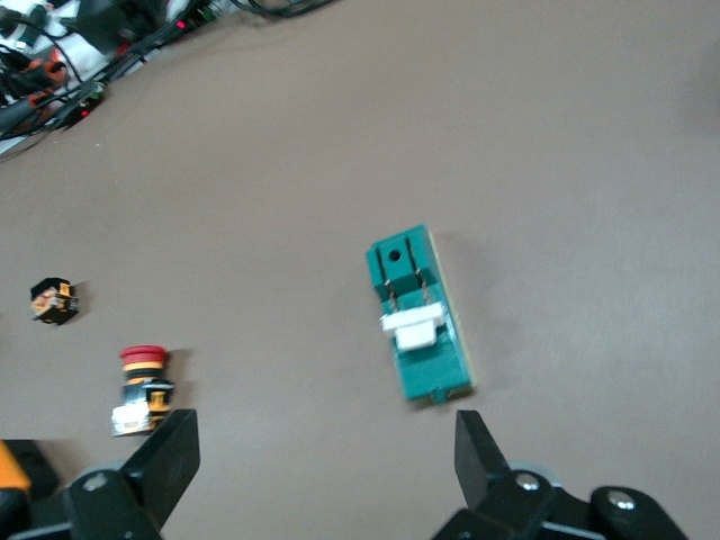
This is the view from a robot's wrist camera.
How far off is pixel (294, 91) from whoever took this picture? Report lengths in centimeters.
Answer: 46.2 cm
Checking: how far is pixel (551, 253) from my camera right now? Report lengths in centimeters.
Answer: 30.1 cm
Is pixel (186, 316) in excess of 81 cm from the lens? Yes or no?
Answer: No
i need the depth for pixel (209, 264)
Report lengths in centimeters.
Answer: 42.6 cm
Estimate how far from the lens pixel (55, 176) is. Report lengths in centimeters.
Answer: 59.7 cm
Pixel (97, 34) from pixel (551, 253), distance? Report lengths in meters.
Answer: 0.689 m
